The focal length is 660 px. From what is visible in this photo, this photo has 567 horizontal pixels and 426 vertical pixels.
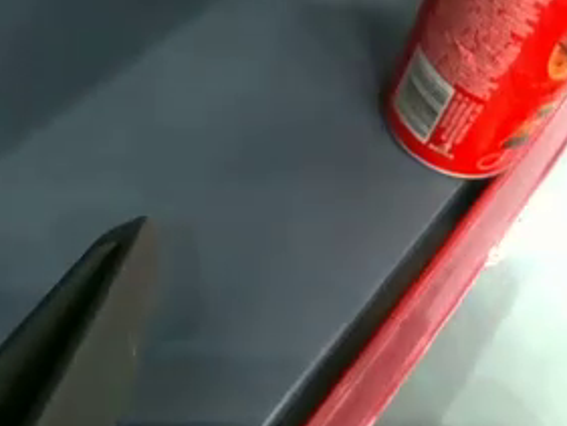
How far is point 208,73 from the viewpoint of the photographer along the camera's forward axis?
288mm

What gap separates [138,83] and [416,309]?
14.5 centimetres

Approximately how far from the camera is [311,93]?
289mm

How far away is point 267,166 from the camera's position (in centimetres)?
26.8

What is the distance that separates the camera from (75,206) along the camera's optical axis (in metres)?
0.25

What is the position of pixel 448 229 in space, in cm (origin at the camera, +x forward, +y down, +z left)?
(26.7, 0.7, -6.9)

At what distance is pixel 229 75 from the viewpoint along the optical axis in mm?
289

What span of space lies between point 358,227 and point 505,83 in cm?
7.6

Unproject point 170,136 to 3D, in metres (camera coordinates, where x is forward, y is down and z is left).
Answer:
(0.270, -0.029, 0.043)

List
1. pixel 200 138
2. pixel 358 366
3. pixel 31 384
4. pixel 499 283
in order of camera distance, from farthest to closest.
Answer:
pixel 499 283 → pixel 200 138 → pixel 358 366 → pixel 31 384

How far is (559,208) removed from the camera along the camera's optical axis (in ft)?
4.78

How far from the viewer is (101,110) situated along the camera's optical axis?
0.896ft

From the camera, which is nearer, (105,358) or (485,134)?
(105,358)

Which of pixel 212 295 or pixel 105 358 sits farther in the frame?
pixel 212 295

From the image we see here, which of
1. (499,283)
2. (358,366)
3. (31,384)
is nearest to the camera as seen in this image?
(31,384)

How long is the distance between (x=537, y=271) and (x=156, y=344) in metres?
1.27

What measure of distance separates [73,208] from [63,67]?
66 mm

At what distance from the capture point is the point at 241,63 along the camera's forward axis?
294 millimetres

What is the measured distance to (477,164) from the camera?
0.27 m

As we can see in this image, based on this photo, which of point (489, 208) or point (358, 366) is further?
point (489, 208)

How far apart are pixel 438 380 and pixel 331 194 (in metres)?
1.01

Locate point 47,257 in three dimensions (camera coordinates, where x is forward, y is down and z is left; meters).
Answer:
(0.239, 0.016, 0.080)

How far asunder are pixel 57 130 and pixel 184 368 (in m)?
0.11
